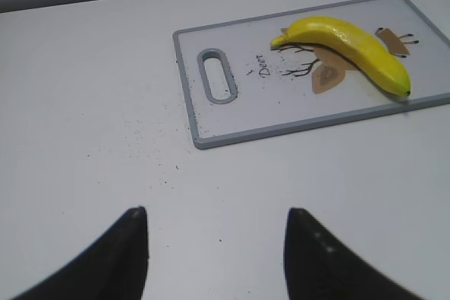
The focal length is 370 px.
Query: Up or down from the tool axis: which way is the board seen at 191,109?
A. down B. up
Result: A. down
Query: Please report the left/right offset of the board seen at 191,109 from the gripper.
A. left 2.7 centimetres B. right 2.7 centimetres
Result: A. left 2.7 centimetres
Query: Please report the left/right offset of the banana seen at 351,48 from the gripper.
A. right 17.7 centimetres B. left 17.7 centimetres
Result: A. right 17.7 centimetres
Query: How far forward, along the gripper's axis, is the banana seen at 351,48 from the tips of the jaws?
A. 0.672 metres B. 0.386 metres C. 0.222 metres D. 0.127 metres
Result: B. 0.386 metres
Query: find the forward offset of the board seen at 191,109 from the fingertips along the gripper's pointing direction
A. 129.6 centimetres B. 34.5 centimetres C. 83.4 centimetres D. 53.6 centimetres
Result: B. 34.5 centimetres
